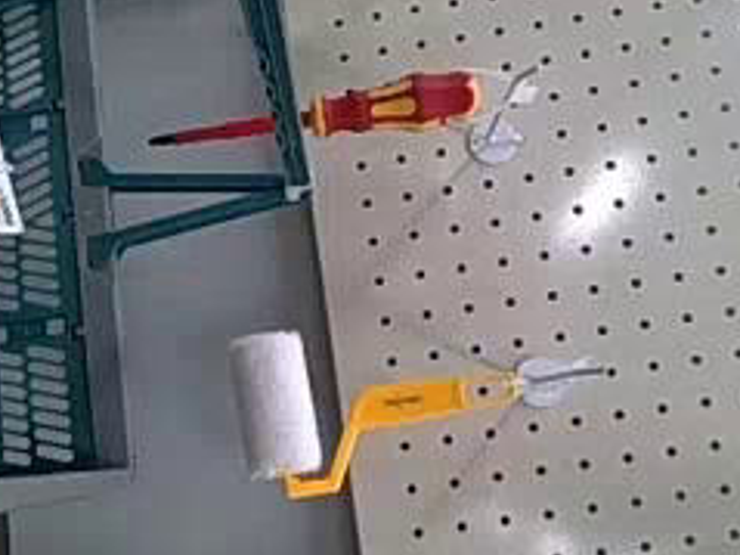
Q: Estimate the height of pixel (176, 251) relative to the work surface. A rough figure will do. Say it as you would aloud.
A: Zero centimetres
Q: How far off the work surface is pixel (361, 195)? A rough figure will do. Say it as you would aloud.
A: Three centimetres
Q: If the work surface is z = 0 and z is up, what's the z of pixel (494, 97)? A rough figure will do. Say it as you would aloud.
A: Two centimetres
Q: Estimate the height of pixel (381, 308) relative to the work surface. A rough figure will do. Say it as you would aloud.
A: Three centimetres
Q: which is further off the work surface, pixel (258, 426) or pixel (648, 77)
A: Pixel (258, 426)
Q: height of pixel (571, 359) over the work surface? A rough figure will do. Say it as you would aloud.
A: Three centimetres
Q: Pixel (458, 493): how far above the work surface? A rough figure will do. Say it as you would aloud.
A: Three centimetres
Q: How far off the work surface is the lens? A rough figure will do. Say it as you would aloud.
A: Forty-nine centimetres
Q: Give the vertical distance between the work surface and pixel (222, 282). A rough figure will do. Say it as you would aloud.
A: Zero centimetres
